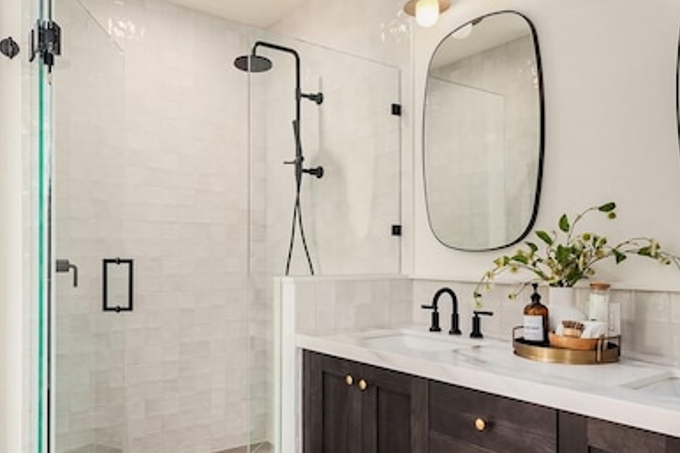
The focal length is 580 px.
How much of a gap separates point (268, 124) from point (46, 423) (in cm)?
155

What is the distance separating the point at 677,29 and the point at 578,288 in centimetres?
86

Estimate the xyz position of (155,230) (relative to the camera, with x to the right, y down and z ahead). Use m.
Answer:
(-1.05, 0.02, 3.26)

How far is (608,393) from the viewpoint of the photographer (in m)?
1.34

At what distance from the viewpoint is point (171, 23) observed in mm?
3457

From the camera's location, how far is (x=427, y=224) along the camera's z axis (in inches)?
106

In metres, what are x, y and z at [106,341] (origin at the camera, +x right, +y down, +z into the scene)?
(-0.98, 0.48, 2.37)

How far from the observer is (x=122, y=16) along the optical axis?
10.7 feet

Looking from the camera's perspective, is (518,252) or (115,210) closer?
(518,252)

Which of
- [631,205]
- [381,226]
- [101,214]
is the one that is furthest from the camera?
[381,226]

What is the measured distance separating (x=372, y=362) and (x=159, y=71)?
2246mm

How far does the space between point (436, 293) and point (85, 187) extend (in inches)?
59.4

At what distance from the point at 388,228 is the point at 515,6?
1073mm

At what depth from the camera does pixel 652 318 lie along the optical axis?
6.06 ft

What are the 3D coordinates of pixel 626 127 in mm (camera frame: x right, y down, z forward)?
(934, -317, 1949)

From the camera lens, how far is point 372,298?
2.54 metres

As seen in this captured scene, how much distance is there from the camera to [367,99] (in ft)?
9.29

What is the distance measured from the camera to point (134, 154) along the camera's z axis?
319 cm

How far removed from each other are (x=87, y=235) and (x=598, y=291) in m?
1.82

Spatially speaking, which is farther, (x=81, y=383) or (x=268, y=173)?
(x=268, y=173)

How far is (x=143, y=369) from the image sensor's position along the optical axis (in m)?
3.19

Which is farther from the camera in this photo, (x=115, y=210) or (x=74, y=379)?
(x=115, y=210)

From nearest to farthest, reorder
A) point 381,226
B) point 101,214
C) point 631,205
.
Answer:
point 631,205 < point 101,214 < point 381,226
